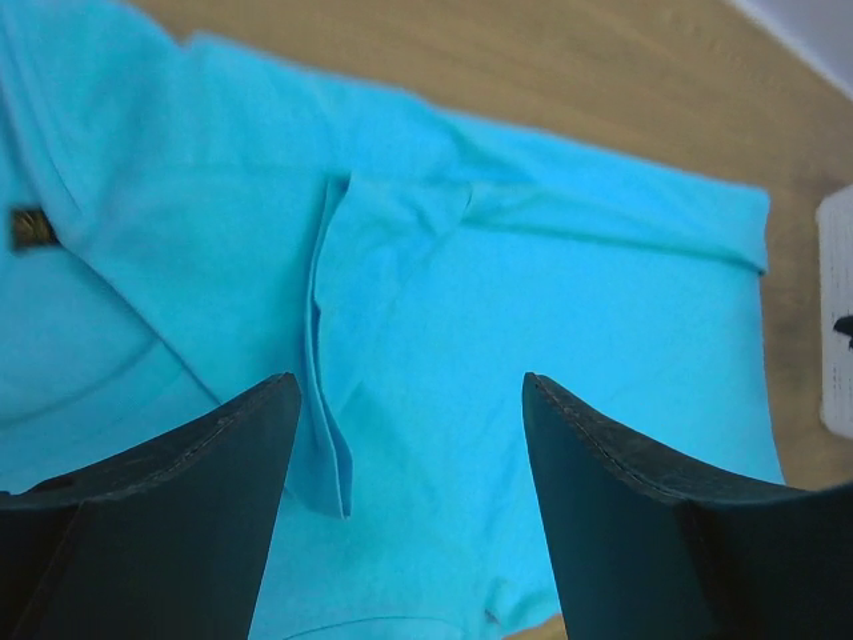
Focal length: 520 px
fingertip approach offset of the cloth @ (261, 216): 4 inches
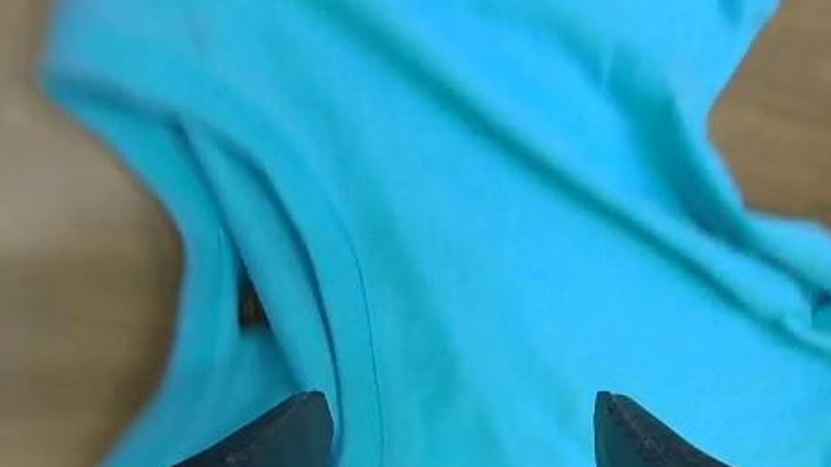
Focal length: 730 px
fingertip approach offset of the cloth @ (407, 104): 6 inches
